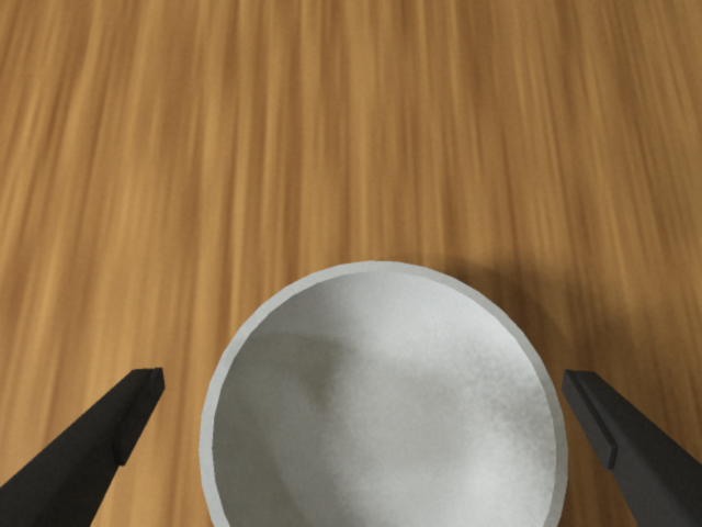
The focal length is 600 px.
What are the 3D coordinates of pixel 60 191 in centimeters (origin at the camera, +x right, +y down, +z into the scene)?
(-8.8, -2.2, 18.3)

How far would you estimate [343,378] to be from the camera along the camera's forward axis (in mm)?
167

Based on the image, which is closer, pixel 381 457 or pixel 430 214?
pixel 381 457

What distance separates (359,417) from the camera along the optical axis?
164 mm

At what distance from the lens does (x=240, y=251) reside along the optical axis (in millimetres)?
182

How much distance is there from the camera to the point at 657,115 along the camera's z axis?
8.65 inches

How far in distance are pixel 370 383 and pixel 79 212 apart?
0.330 ft

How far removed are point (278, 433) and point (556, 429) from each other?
0.07 m

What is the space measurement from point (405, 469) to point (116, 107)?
144 millimetres

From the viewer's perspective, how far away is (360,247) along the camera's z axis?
18.7cm

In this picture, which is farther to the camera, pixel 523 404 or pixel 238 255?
pixel 238 255

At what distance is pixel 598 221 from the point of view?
200 millimetres

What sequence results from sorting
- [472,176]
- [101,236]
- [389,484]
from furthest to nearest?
[472,176], [101,236], [389,484]

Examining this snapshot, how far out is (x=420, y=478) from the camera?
0.523 feet

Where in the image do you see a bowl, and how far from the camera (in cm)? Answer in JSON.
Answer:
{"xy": [382, 410], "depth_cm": 16.5}

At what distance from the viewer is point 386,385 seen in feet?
0.55

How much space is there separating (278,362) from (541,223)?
0.10 meters

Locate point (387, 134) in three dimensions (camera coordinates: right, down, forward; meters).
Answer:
(0.012, -0.044, 0.204)
